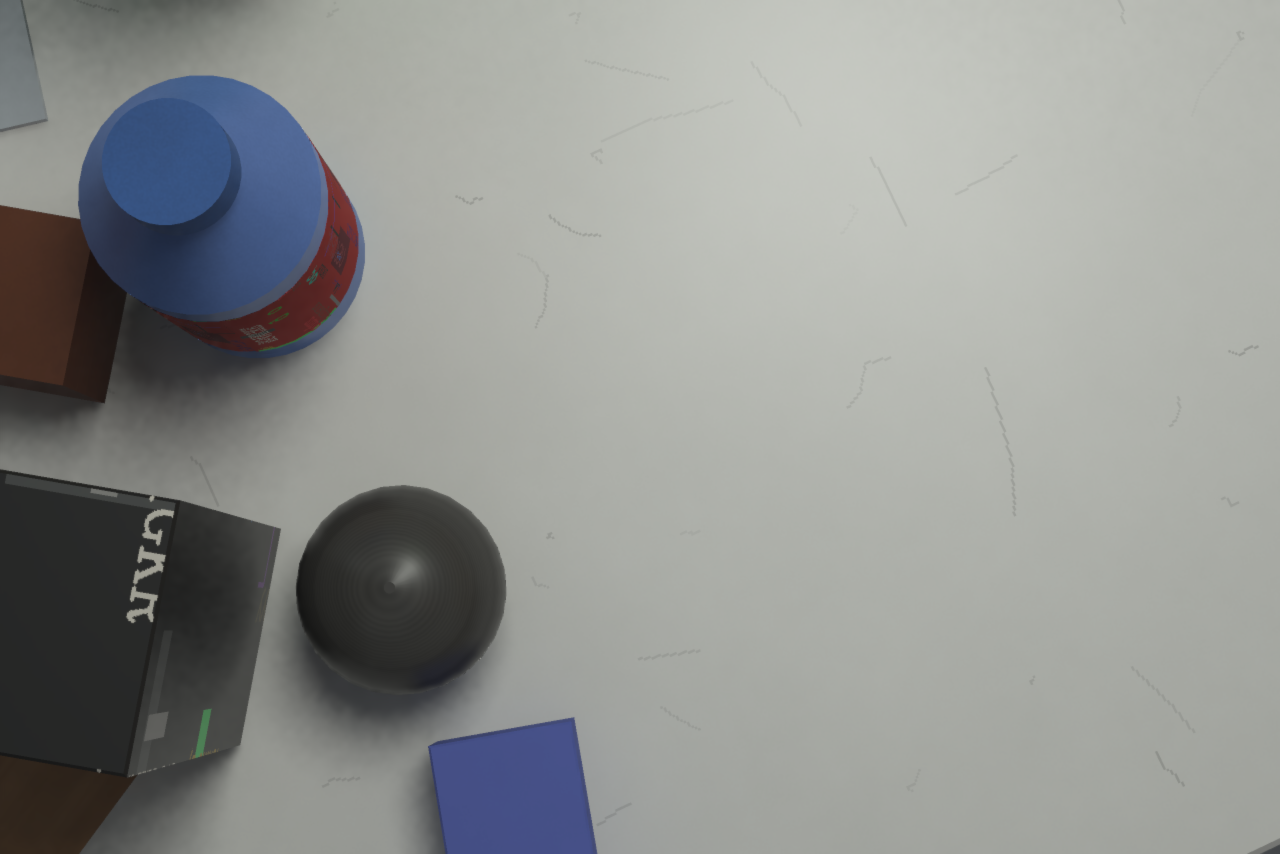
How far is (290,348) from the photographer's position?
1.987 feet

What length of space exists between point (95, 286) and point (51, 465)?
0.198 feet

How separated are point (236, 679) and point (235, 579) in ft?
0.127

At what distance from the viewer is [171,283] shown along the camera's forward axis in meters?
0.520

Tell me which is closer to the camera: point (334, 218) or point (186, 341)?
point (334, 218)

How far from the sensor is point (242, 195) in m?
0.510

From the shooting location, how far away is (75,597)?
472 mm

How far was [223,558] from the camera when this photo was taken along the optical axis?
53.3 centimetres

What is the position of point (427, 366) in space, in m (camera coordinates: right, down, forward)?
(-0.061, -0.017, 0.613)

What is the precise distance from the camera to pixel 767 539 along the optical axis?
608mm

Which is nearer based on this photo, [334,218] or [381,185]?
[334,218]

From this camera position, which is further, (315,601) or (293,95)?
(293,95)

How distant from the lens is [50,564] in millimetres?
472

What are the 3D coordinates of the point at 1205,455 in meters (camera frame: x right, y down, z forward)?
(0.162, 0.008, 0.610)

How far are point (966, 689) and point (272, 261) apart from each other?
230 mm

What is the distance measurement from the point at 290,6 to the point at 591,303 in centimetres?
12.4

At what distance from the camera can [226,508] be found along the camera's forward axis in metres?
0.609
